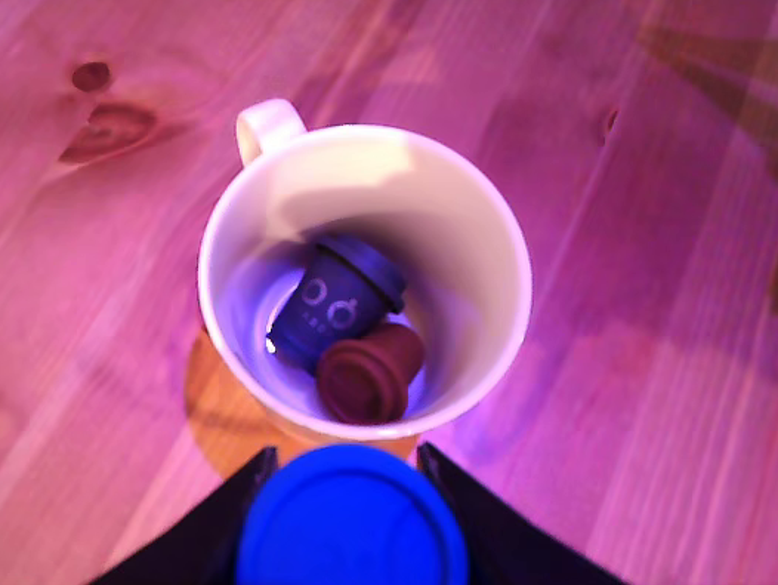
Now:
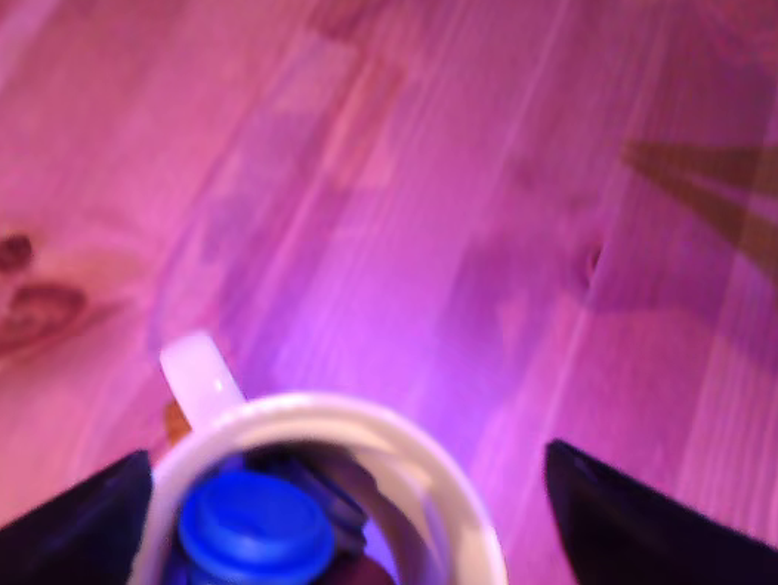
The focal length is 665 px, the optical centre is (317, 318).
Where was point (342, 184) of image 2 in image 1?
[389, 42]
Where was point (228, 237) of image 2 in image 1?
[285, 78]
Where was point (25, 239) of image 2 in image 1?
[105, 65]
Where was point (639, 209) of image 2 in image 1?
[652, 83]
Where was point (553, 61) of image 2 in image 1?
out of view
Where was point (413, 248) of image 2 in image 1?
[450, 99]
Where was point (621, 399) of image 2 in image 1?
[628, 237]
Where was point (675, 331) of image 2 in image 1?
[679, 185]
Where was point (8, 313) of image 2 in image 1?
[88, 124]
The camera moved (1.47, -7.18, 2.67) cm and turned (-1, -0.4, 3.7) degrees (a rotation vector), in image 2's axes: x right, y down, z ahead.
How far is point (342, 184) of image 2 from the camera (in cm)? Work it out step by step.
Same point in image 1: (389, 42)
Lens distortion: small
Without the rotation = (389, 42) rotated by (1, 0.4, -3.7) degrees = (376, 24)
Parallax in y = 24 - 184 = -160 px
Pixels from centre = 24 - 318 = -294 px
Depth = (focal length · move down - pixels from centre · move ahead) / parallax = (665 · (-7.18) - (-294) · 2.67) / (-160) = (-4774.7 - (-784.98)) / (-160) = -3989.72 / (-160) = 24.9 cm
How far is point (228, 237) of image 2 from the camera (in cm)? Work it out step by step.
Same point in image 1: (285, 78)
Lens distortion: small
Without the rotation = (285, 78) rotated by (1, 0.4, -3.7) degrees = (274, 67)
Parallax in y = 67 - 237 = -170 px
Pixels from centre = 67 - 318 = -251 px
Depth = (focal length · move down - pixels from centre · move ahead) / parallax = (665 · (-7.18) - (-251) · 2.67) / (-170) = (-4774.7 - (-670.17)) / (-170) = -4104.53 / (-170) = 24.1 cm
